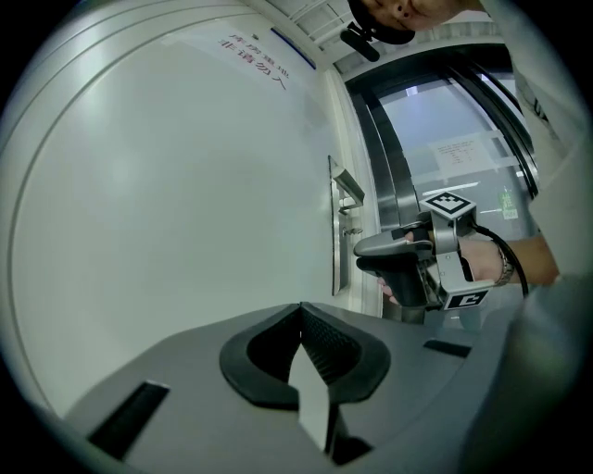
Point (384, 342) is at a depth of 5.1 centimeters.
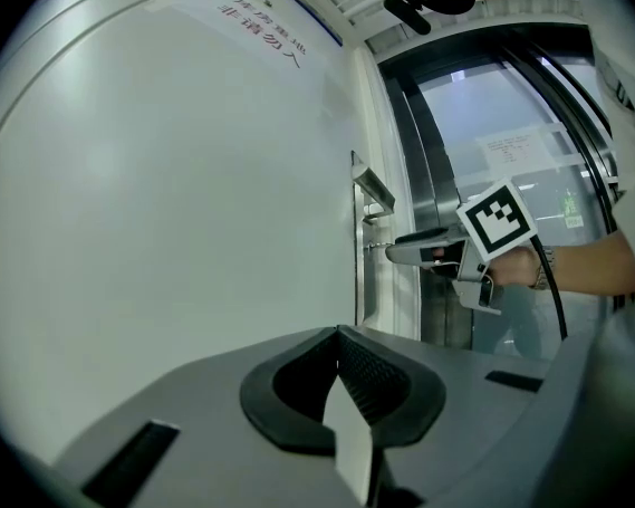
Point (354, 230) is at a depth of 27.9 centimeters.
